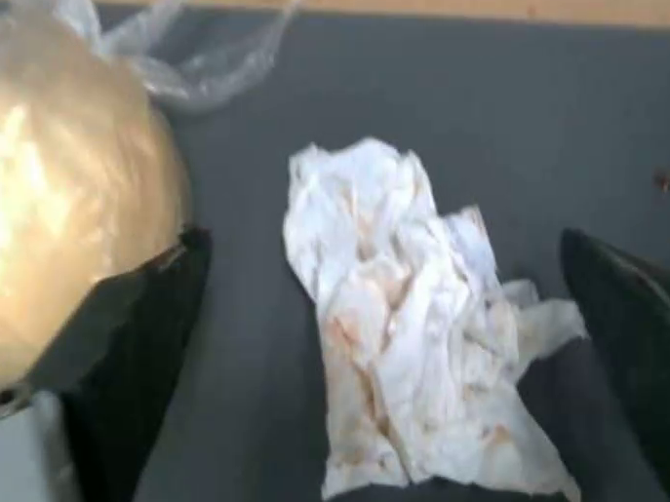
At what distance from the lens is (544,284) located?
134 mm

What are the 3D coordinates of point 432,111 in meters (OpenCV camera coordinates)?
(0.035, -0.038, 0.171)

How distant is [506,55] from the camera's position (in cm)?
18.1

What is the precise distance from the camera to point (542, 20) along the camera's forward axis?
7.41 inches

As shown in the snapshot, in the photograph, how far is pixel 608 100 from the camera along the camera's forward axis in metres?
0.165

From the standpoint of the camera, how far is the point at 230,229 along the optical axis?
6.18 inches

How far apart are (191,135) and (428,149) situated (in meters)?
0.088

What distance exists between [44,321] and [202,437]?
0.047m

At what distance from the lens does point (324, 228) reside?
0.139 m

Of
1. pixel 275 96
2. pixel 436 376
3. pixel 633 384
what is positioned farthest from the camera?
pixel 275 96

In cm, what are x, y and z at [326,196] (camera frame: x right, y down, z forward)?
(-0.3, -1.2, 14.3)

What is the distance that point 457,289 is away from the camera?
0.126 m

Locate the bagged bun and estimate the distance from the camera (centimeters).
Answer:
(23, 211), 12.1 centimeters

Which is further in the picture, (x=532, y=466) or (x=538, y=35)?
(x=538, y=35)

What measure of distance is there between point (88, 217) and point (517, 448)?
120 millimetres

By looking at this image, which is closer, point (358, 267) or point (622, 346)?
point (622, 346)

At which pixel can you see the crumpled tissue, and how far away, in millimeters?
(419, 318), 122 millimeters

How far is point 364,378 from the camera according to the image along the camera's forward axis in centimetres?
12.1

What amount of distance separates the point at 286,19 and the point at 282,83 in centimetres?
3.3
